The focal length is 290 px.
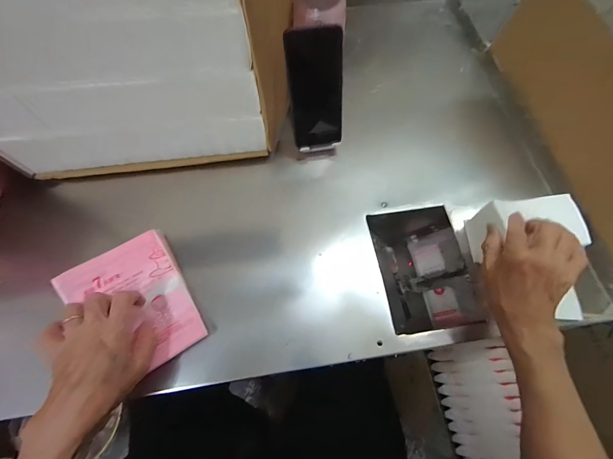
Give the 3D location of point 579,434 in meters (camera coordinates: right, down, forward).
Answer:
(0.256, 0.191, 0.267)

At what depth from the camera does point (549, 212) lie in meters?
0.356

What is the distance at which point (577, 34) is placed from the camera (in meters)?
0.374

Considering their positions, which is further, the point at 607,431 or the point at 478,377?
the point at 607,431

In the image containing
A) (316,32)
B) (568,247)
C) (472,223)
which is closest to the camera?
(568,247)

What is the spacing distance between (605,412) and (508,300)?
44.9cm

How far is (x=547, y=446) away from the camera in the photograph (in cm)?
27.6

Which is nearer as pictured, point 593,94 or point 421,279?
point 593,94

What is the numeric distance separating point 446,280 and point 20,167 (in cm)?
68.5

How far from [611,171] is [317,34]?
421mm

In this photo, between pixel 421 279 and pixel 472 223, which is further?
pixel 421 279

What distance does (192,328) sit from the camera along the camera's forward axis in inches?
13.84

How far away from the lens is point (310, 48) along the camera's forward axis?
36.6 centimetres

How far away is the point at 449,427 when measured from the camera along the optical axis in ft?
1.355

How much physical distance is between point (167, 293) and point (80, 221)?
0.312 metres

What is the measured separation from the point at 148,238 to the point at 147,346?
14.3cm

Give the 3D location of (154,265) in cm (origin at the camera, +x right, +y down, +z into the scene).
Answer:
(-20.2, 4.7, 38.8)

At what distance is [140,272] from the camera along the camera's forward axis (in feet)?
1.261

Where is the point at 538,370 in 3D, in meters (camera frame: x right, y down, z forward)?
(0.236, 0.143, 0.289)

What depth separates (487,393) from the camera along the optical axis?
15.68 inches

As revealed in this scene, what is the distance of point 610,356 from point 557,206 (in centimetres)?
35.7

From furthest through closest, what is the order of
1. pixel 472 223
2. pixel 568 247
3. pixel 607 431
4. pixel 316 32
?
pixel 607 431 > pixel 472 223 > pixel 316 32 > pixel 568 247

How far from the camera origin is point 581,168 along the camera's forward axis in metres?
0.400
